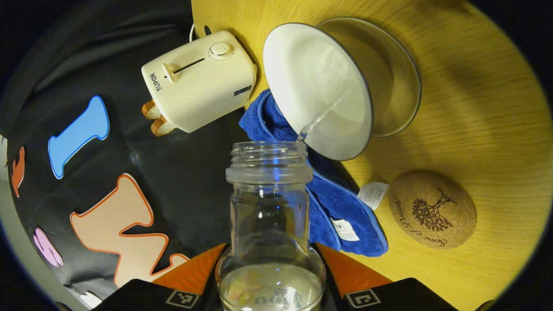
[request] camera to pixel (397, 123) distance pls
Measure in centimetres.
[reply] 10.3cm or so.
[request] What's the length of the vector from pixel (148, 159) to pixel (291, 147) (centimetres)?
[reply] approx 41.8cm
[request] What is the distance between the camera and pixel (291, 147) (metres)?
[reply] The depth is 0.087m.
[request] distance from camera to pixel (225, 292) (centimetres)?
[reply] Its depth is about 7.0cm.
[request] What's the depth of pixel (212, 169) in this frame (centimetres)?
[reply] Roughly 41.1cm.
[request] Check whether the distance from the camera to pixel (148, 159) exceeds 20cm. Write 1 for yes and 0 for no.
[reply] 1
